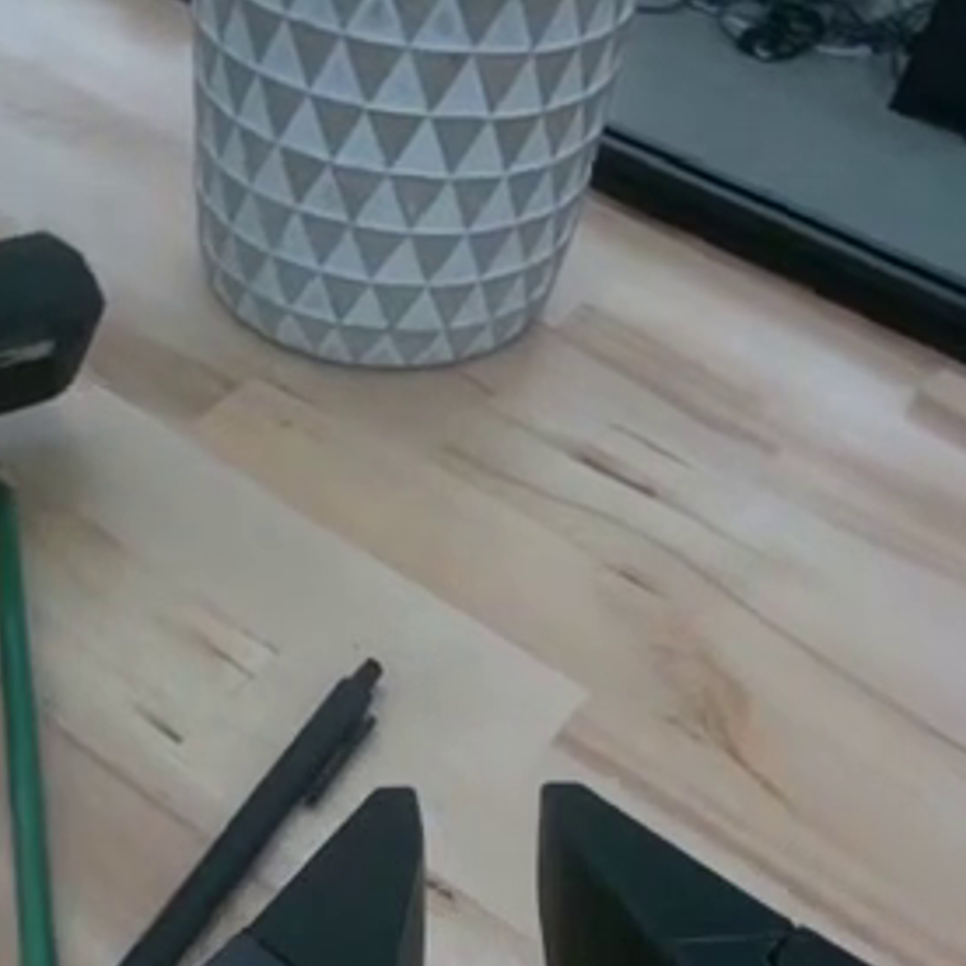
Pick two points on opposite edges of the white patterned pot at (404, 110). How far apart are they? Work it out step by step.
Actual span ≈ 12.3 cm
Edges: (197, 180), (586, 180)
Apparent span = 586 - 197 = 389 px
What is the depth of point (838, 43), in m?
2.789
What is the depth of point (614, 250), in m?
0.448
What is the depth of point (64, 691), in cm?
28.9
